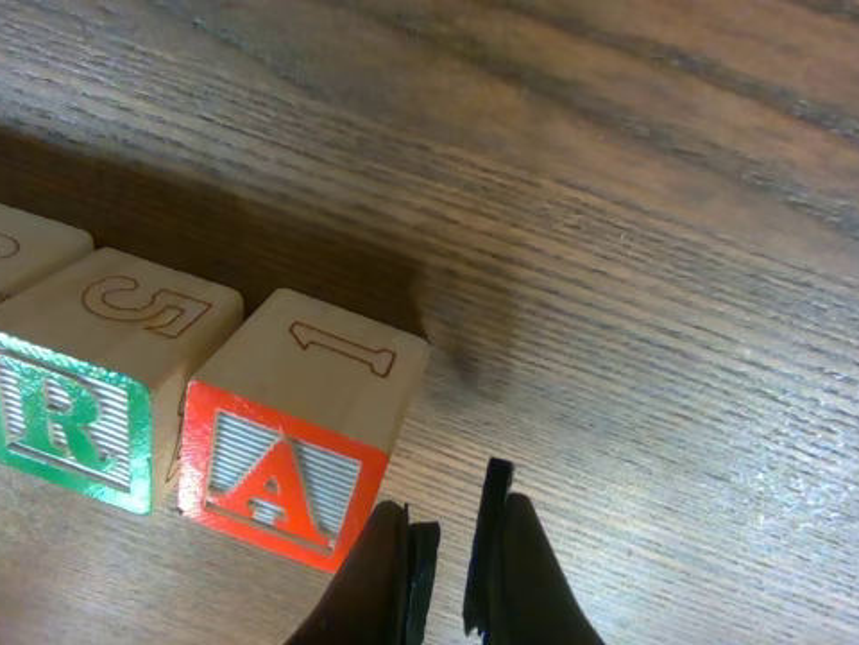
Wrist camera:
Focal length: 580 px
The estimated depth of the block at [299, 395] from the camera is 8.7 cm.
A grasp on the block at [299, 395] requires a jaw opening of about 3.1 cm.
Taking depth into account, the cube at [92, 348] and the block at [299, 395] are 3.1 cm apart.
